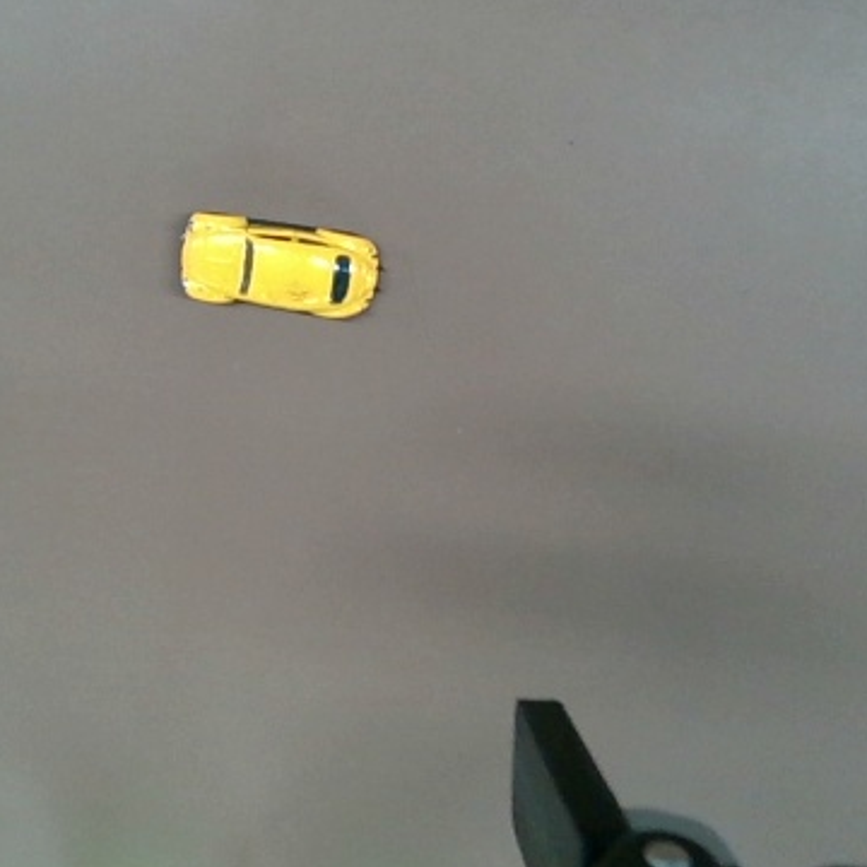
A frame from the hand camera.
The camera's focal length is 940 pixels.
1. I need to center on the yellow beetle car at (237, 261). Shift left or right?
left
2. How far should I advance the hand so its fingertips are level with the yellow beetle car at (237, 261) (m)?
0.339 meters
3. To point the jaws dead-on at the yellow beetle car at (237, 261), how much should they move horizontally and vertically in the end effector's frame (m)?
left by 0.024 meters; up by 0.083 meters
